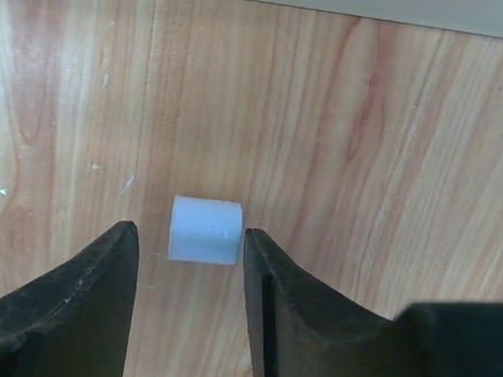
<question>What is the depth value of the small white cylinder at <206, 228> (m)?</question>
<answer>That's 0.144m.</answer>
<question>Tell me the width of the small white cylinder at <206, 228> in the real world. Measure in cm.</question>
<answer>Close to 2.1cm.</answer>
